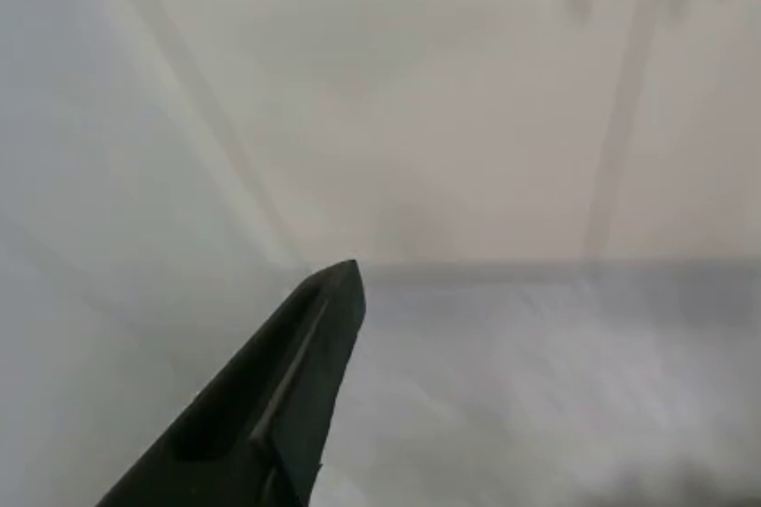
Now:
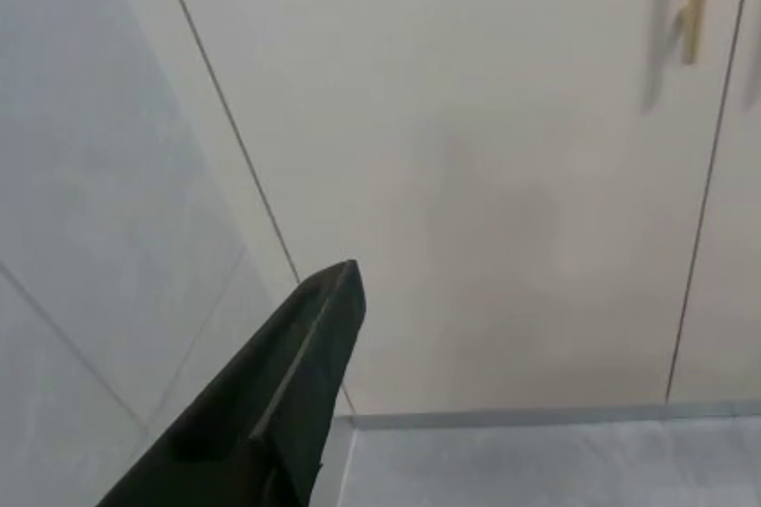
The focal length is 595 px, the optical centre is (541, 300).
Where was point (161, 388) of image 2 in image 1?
[133, 278]
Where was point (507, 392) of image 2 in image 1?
[447, 257]
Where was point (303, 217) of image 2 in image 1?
[243, 107]
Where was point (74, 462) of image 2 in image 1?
[76, 351]
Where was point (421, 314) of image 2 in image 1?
[363, 193]
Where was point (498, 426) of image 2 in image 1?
[441, 279]
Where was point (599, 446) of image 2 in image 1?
[531, 299]
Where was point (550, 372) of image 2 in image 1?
[485, 242]
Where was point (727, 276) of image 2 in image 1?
[644, 168]
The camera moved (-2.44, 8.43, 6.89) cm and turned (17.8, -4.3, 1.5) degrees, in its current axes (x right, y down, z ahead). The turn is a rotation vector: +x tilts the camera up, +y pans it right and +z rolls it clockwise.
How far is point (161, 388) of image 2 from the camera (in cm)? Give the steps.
Match in image 1: (133, 278)
Lens distortion: small
Corrected for the turn = (133, 278) rotated by (-17.8, 4.3, -1.5) degrees = (183, 474)
Parallax in y = 474 - 388 = 86 px
Pixels from centre = 474 - 300 = 174 px
Depth = (focal length * move down - pixels from centre * move ahead) / parallax = (595 * 8.43 - 174 * 6.89) / 86 = (5015.85 - 1198.86) / 86 = 3816.99 / 86 = 44.4 cm
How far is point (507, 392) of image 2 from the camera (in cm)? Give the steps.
Match in image 1: (447, 257)
Lens distortion: small
Corrected for the turn = (447, 257) rotated by (-17.8, 4.3, -1.5) degrees = (492, 446)
Parallax in y = 446 - 392 = 54 px
Pixels from centre = 446 - 300 = 146 px
Depth = (focal length * move down - pixels from centre * move ahead) / parallax = (595 * 8.43 - 146 * 6.89) / 54 = (5015.85 - 1005.94) / 54 = 4009.91 / 54 = 74.3 cm
